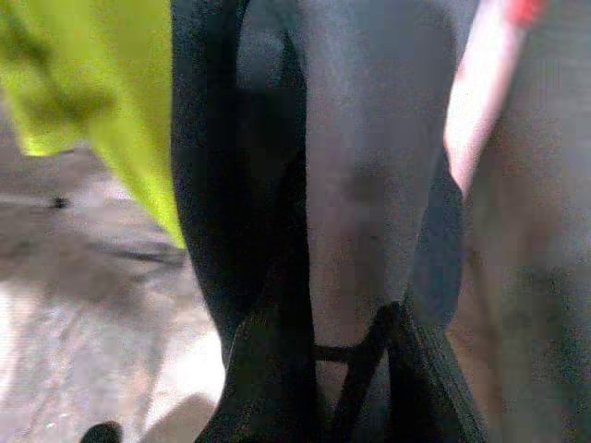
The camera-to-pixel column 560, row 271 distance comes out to 37.9 centimeters.
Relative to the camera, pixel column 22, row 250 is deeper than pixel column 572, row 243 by 49.0 centimeters.
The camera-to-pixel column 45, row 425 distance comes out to 67.7 centimeters.
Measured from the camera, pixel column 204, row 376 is 71.7 centimeters away.
